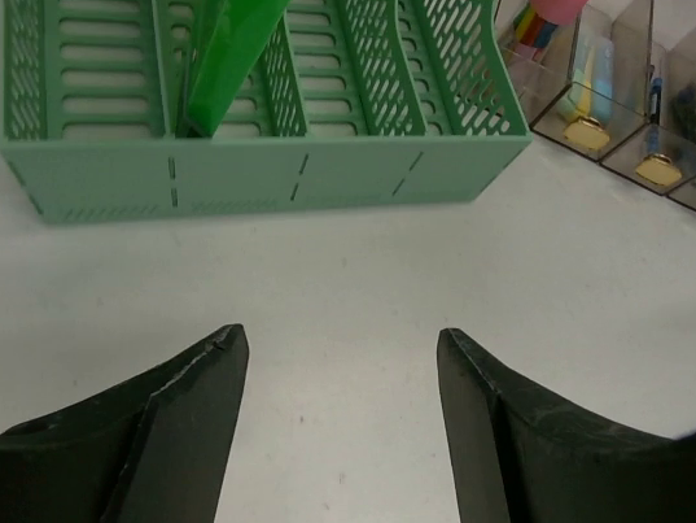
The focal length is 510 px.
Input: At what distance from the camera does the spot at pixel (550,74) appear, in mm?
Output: approximately 428 mm
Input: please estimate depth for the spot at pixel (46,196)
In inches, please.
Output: approximately 11.9 in
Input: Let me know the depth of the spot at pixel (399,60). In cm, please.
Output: approximately 36.3 cm
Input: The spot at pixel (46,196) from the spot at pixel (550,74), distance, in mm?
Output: approximately 388 mm
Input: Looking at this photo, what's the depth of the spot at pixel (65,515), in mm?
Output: approximately 62 mm
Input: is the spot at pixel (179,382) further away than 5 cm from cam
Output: yes
